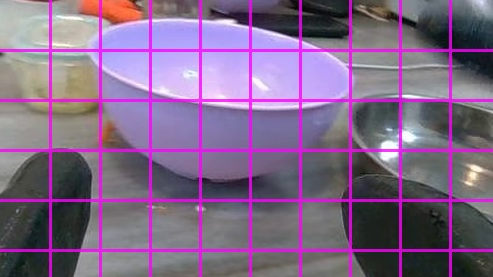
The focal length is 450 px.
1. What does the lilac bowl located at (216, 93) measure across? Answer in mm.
~113 mm
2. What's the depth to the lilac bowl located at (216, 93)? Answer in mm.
~295 mm
